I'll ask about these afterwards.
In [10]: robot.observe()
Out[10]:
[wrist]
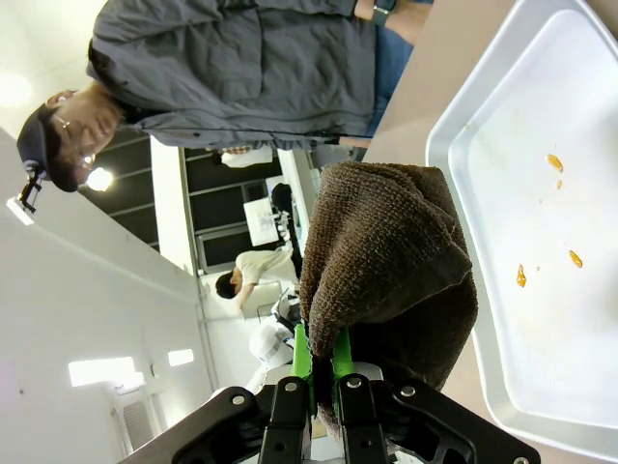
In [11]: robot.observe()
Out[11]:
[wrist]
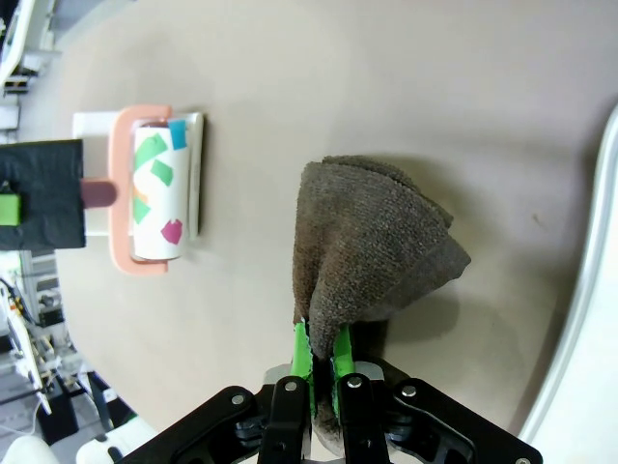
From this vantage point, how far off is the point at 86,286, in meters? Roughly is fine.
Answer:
Around 0.5 m.
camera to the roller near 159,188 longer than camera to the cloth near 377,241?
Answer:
Yes.
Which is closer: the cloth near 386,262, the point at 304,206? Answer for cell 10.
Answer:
The cloth near 386,262.
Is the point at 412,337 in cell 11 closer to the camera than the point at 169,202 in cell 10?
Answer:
Yes.
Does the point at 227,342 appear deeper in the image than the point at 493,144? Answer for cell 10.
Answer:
Yes.
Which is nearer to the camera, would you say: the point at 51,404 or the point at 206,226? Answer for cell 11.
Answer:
The point at 206,226.
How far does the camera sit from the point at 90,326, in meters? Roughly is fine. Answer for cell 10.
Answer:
Around 2.4 m.
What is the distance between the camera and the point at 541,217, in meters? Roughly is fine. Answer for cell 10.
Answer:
Around 0.3 m.
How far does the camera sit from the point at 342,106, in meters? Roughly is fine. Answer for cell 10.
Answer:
Around 0.7 m.
